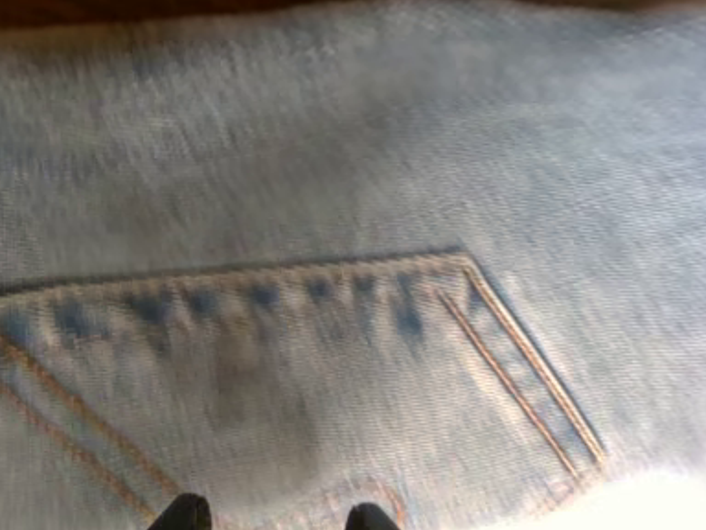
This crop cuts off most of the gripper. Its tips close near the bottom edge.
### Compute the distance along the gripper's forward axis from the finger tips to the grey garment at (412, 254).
0.031 metres

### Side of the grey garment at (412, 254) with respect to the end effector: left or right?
right

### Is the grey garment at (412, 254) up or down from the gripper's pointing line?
up

